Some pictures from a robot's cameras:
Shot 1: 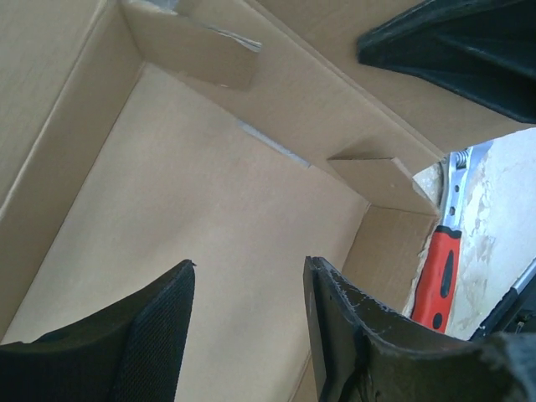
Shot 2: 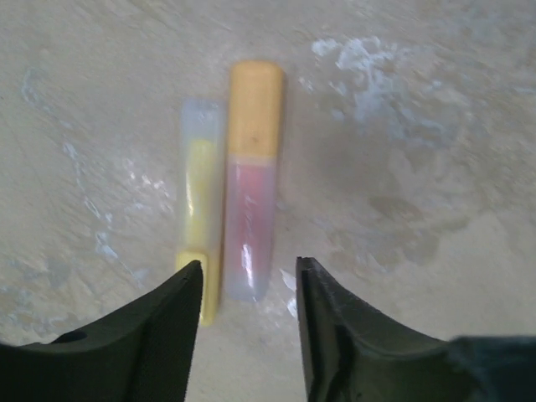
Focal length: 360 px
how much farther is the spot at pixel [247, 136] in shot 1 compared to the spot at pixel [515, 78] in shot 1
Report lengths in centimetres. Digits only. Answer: 8.3
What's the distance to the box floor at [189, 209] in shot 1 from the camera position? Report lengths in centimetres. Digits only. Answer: 22.0
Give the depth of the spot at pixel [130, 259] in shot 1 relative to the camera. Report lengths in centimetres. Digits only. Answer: 20.5
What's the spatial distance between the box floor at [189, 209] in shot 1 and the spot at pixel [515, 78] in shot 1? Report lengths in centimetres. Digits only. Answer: 17.5
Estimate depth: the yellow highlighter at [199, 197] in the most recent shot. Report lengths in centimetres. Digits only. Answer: 17.4
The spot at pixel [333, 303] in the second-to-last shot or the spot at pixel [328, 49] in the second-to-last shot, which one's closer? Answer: spot at pixel [333, 303] in the second-to-last shot
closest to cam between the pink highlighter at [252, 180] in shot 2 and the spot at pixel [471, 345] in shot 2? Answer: spot at pixel [471, 345] in shot 2
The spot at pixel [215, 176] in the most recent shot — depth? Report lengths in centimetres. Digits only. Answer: 17.2
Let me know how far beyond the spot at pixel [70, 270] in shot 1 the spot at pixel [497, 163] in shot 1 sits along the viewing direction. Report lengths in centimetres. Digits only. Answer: 16.6
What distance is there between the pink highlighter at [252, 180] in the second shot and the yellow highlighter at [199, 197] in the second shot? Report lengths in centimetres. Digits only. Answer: 2.8
